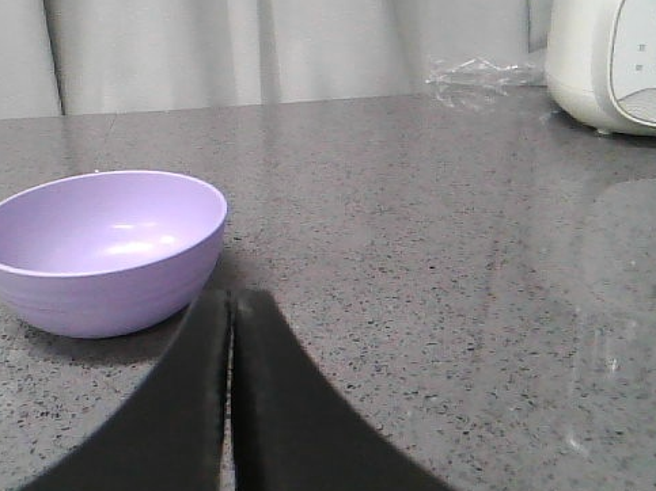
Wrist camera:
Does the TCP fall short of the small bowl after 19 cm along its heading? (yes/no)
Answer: Yes
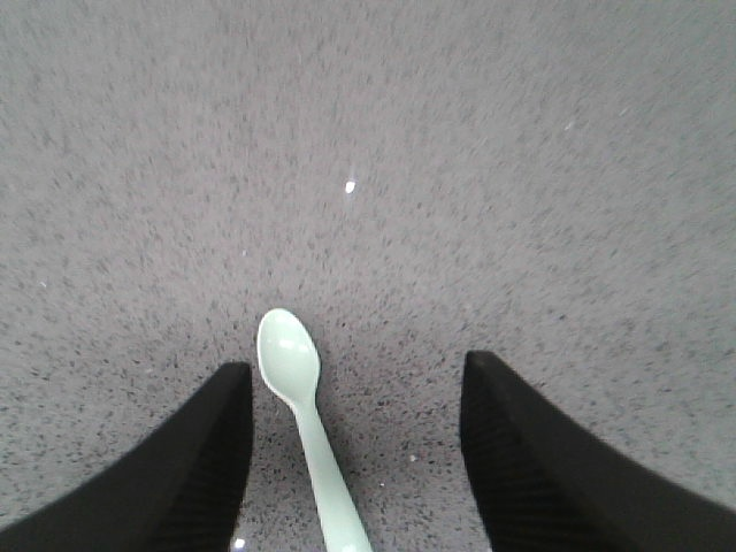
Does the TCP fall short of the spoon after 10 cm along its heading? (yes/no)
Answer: Yes
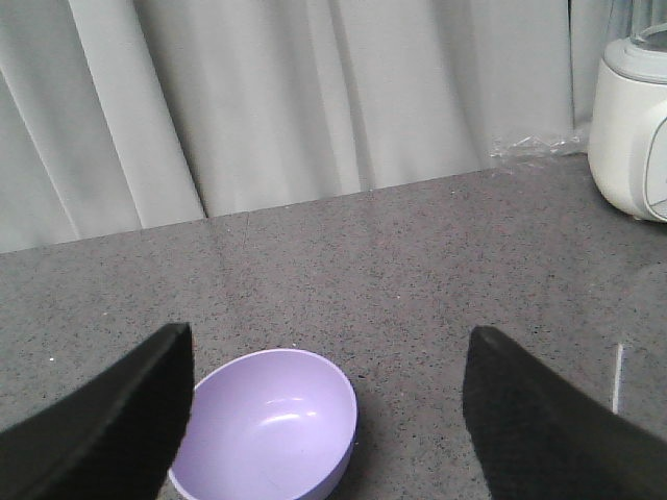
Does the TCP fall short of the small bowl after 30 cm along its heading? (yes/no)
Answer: No
